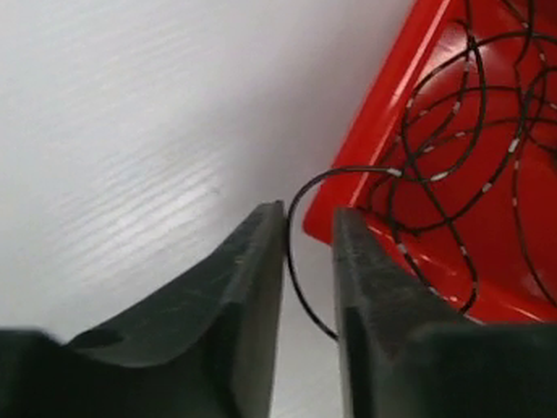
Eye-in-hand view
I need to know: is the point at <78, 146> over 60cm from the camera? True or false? false
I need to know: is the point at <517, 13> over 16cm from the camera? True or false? true
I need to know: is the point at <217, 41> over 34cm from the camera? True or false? false
